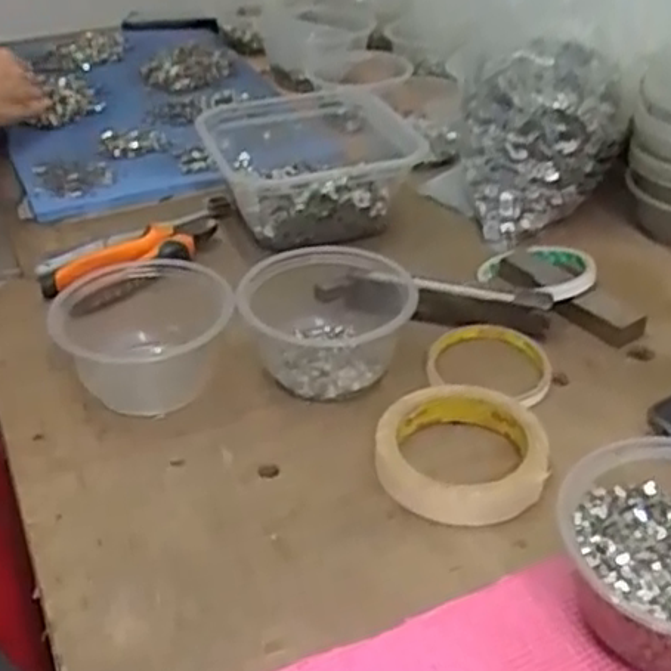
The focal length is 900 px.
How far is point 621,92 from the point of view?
0.75 m

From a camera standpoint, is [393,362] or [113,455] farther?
[393,362]

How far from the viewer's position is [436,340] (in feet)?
2.09

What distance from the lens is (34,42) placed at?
3.761 feet

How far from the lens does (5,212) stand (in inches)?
32.17

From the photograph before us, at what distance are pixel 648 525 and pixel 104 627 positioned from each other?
270 millimetres

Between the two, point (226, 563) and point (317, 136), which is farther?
point (317, 136)

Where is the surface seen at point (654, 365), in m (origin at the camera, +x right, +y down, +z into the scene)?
(0.217, 0.020, 0.617)

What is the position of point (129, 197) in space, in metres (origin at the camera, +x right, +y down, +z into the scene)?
(-0.187, -0.125, 0.803)

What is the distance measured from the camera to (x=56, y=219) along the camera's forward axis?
782mm

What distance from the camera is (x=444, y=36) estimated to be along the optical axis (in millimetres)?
1184

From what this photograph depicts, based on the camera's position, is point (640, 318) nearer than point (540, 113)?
Yes

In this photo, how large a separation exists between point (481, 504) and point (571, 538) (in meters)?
0.09

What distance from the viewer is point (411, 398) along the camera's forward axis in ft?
1.82

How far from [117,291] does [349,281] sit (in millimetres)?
168

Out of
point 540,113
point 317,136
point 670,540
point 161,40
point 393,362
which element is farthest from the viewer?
point 161,40

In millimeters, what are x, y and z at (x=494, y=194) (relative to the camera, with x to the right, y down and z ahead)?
(133, -119, 751)

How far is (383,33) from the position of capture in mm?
1045

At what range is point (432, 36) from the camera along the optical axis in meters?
1.18

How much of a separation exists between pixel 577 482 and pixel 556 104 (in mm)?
384

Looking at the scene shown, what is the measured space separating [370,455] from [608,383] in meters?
0.17

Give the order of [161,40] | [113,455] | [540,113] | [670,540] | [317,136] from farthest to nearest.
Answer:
[161,40] > [317,136] > [540,113] > [113,455] > [670,540]

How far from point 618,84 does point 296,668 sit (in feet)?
1.83
